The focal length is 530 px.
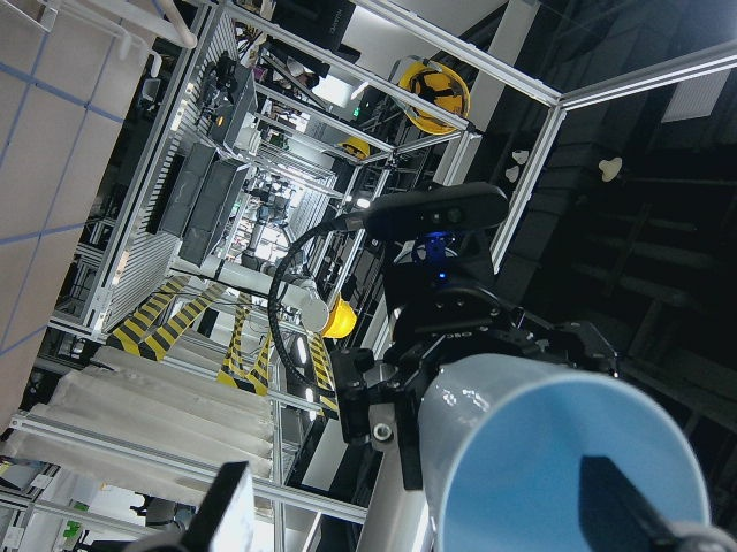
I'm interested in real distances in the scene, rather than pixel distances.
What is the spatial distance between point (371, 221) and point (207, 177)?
174.3 cm

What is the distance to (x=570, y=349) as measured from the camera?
274mm

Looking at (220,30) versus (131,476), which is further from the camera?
(131,476)

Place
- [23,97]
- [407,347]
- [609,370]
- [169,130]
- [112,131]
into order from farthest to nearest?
[169,130], [112,131], [23,97], [407,347], [609,370]

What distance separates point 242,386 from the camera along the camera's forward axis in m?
1.972

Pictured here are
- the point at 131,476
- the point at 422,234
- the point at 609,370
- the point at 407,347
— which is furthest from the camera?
the point at 131,476

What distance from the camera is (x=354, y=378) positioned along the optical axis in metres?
0.258

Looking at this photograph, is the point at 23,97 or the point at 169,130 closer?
the point at 23,97

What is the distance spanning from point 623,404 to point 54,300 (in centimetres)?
126.7

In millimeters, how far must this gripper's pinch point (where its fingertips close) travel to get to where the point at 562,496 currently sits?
55

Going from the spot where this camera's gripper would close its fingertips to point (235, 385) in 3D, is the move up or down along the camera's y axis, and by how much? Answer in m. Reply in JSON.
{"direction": "down", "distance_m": 0.340}

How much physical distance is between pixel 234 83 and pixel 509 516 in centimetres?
227.4

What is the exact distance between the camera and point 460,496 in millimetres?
177

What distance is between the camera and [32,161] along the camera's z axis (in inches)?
31.42

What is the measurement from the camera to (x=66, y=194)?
986 millimetres

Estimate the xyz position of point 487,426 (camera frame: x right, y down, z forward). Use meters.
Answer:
(0.038, 0.049, 0.177)

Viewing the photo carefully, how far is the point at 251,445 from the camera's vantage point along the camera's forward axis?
2940 mm

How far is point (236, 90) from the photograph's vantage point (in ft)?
7.221

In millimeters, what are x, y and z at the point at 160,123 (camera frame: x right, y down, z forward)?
(-658, -483, 1666)

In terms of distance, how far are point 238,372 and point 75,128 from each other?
4.128 feet

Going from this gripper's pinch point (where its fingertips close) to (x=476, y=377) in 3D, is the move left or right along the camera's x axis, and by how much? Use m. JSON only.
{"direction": "right", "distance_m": 0.024}

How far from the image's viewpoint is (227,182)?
6.367ft

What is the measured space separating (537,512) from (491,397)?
50 mm

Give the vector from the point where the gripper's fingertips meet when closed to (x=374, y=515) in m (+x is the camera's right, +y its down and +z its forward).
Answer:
(-0.010, 0.113, 0.221)

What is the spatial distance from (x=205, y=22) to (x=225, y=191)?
0.557 meters

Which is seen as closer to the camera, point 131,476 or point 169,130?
point 169,130

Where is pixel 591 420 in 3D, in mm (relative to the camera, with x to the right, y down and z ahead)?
(69, 45, 168)
